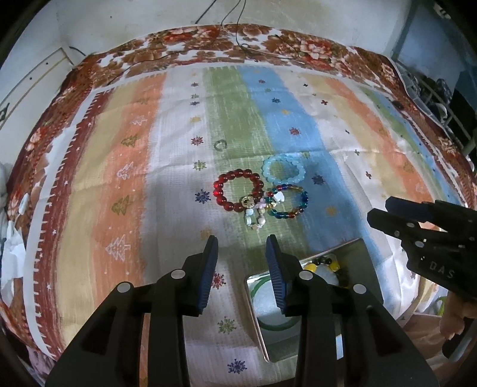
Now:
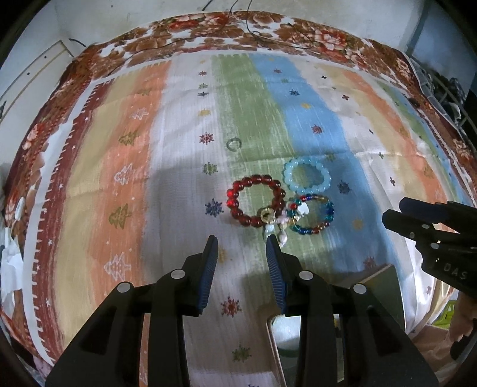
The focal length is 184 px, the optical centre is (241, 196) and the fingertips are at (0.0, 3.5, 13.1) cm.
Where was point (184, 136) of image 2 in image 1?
[178, 139]
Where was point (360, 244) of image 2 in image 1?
[335, 228]
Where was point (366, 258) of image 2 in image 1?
[341, 241]
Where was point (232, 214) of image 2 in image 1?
[218, 201]
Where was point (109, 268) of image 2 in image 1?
[110, 249]
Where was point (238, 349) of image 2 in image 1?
[223, 321]
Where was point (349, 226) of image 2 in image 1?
[323, 212]
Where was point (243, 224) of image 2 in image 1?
[227, 209]
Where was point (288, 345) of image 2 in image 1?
[269, 320]
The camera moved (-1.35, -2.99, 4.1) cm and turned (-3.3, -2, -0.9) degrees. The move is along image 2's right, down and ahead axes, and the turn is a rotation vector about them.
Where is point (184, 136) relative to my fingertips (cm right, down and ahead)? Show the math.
Match in image 1: (178, 139)
Lens distortion: small
Corrected for the turn = (178, 139) rotated by (3.3, 2, 0.9) degrees = (185, 127)
Shift in y = 127 - 136 = -9 px, too small to triangulate
Depth by eye: about 26.9 cm
Right of the camera: about -9.1 cm
Down from the camera: about -9.6 cm
From the fingertips = (right, down, depth) - fingertips = (-9.1, -9.6, 26.9) - (0.0, 3.5, 13.1) = (-9.1, -13.1, 13.8) cm
Is that point where the fingertips would close? no
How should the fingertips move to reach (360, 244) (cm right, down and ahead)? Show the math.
Match in image 1: (335, 228)
Lens distortion: too large to triangulate
Depth by eye: about 21.1 cm
Right of the camera: about 16.6 cm
Down from the camera: about 6.7 cm
From the fingertips = (right, down, depth) - fingertips = (16.6, 6.7, 21.1) - (0.0, 3.5, 13.1) = (16.6, 3.2, 8.0) cm
Is that point where the fingertips would close? no
